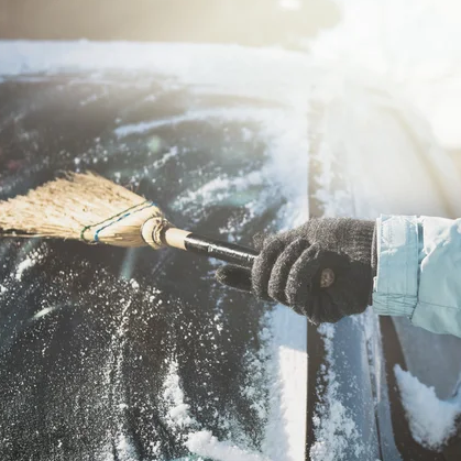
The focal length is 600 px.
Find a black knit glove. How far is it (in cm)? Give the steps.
Position in the image: (306, 267)
Edges: (217, 278), (371, 262)
Span in the image = sqrt((371 - 217)^2 + (278 - 262)^2) = 155 px
Real span ≈ 15.4 cm
Distance from the camera = focal length * real span / span in the image = 600 * 15.4 / 155 = 59.6 cm
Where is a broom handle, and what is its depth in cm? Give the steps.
Position in the image: (223, 251)
Edges: (164, 236), (333, 280)
Span in the image = sqrt((333 - 164)^2 + (280 - 236)^2) = 175 px
Real span ≈ 18.8 cm
Distance from the camera = focal length * real span / span in the image = 600 * 18.8 / 175 = 64.5 cm
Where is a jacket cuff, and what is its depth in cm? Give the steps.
Position in the image: (396, 265)
Edges: (394, 315), (397, 216)
Span in the image = sqrt((397 - 394)^2 + (315 - 216)^2) = 99 px
Real span ≈ 9.9 cm
Distance from the camera = focal length * real span / span in the image = 600 * 9.9 / 99 = 60.0 cm
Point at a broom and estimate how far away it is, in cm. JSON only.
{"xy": [106, 219], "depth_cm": 71.7}
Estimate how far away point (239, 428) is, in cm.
53.5
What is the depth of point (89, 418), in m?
0.55
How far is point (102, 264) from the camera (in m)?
0.68
